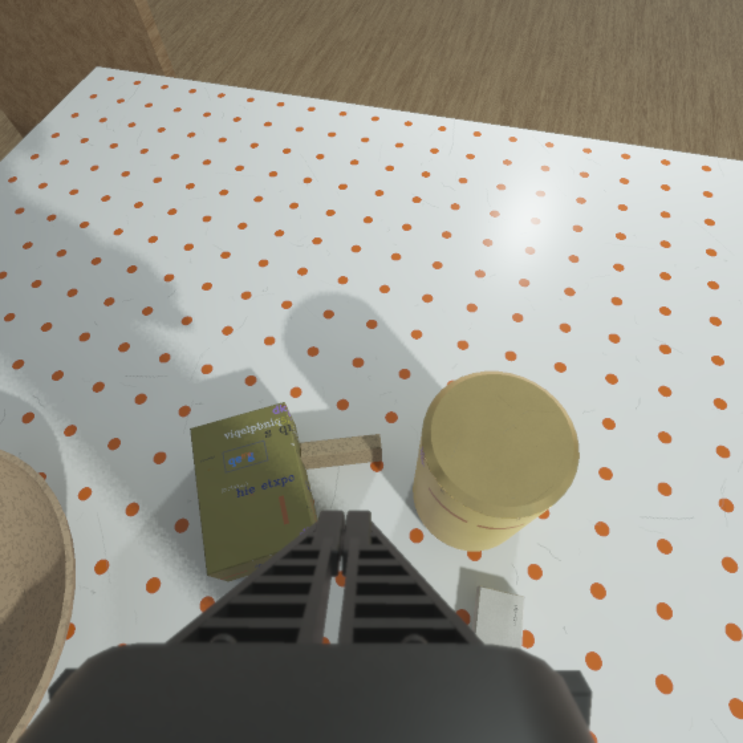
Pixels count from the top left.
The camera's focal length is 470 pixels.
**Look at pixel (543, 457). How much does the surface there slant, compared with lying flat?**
0°.

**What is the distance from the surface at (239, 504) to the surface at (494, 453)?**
15 centimeters.

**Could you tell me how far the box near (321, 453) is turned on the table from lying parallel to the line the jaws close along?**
6°.

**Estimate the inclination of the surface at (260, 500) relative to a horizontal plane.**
0°.

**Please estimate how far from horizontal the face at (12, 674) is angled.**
33°.

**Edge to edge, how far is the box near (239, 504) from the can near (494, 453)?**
6 centimeters.

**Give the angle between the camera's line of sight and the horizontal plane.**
61°.

